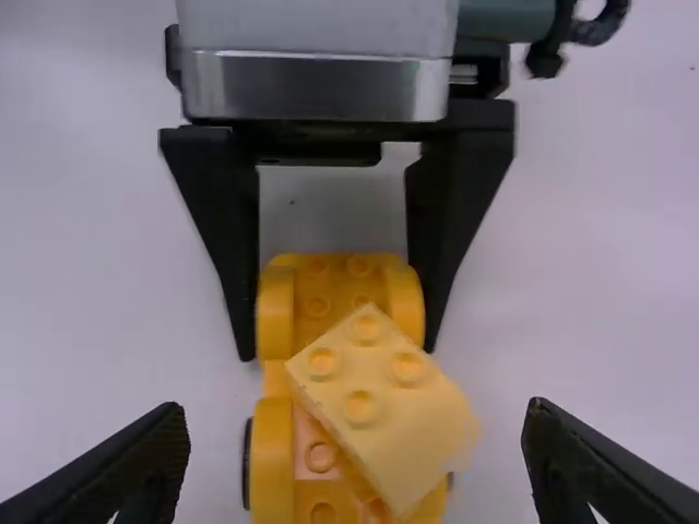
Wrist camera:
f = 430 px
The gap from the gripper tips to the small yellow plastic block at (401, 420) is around 2.3 cm.
